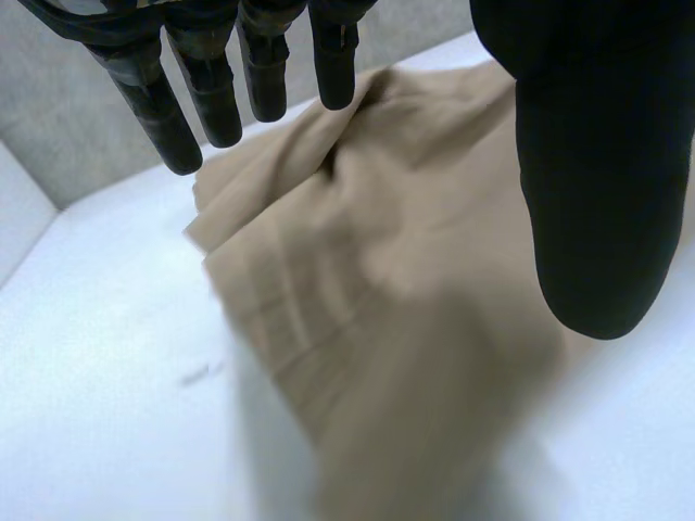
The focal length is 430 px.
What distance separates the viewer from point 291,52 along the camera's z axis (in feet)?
2.286

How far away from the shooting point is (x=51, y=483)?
0.694 ft

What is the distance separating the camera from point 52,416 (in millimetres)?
255

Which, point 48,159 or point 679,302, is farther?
point 48,159

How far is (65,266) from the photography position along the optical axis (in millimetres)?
474

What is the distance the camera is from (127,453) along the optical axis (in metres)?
0.213

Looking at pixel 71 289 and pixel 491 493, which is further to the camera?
pixel 71 289

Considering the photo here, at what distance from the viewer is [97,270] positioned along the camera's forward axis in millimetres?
427

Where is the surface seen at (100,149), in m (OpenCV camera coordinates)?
(-0.402, -0.187, 0.686)

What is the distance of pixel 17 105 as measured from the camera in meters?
0.629

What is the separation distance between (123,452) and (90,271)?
27.7 centimetres

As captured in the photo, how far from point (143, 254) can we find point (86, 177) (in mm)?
391

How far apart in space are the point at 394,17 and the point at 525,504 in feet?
2.472

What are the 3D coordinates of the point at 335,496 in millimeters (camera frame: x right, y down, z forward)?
(-5, 91, 166)

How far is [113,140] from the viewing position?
685 mm

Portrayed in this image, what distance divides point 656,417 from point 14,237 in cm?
70.1

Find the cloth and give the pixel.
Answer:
(380, 283)
